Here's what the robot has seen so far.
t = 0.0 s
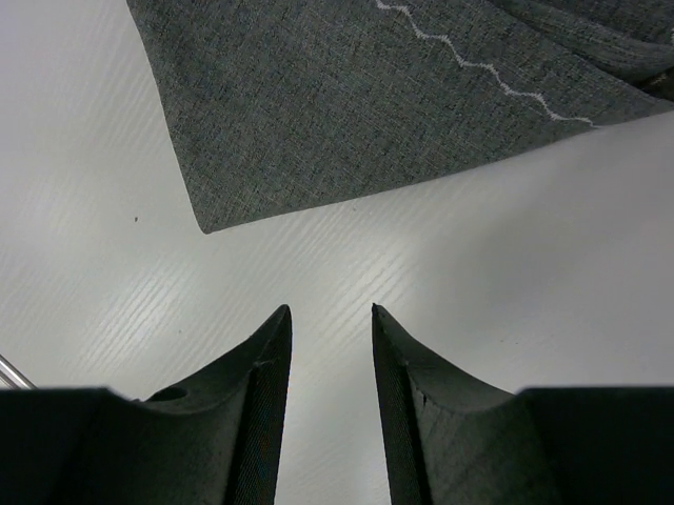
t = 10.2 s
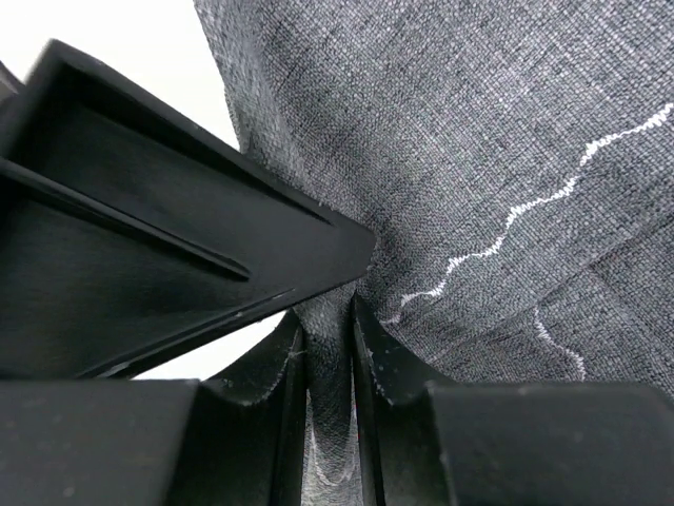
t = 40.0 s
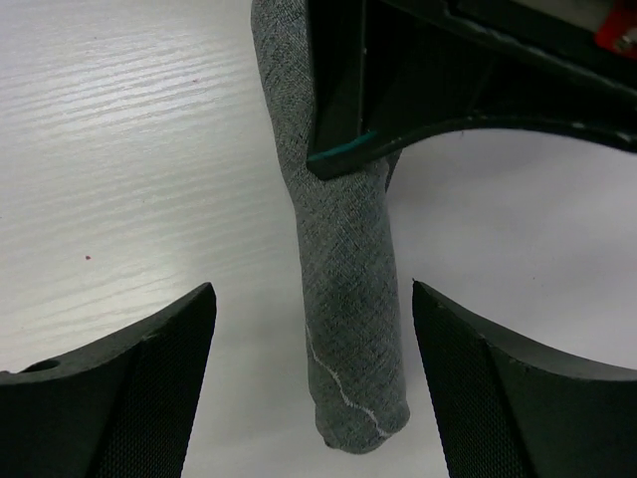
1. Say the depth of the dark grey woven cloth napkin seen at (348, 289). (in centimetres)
16.2
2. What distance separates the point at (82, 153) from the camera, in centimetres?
17.3
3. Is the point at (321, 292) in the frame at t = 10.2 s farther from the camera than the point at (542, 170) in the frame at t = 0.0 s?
No.
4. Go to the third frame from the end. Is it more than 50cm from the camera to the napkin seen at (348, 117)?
No.
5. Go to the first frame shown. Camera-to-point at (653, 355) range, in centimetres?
21.1
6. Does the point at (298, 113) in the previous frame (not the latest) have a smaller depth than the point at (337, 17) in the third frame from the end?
Yes.
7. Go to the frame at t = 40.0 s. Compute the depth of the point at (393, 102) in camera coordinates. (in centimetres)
12.0
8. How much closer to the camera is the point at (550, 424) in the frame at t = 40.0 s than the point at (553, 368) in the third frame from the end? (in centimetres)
16.2
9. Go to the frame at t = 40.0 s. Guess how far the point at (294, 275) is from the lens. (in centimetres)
19.5
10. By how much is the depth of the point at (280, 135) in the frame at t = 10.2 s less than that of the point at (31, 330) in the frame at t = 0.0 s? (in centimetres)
21.7
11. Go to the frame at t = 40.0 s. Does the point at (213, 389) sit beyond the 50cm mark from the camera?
No.
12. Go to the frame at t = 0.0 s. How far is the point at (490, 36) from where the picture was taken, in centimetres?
16.7
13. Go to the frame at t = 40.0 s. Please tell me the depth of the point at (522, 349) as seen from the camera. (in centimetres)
8.7
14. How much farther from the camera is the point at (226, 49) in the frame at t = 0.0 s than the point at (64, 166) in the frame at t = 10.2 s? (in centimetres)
13.8
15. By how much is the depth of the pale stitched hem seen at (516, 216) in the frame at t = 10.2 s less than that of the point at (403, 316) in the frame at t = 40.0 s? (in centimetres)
9.4
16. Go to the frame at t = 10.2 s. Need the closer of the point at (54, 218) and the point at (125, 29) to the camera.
point at (54, 218)
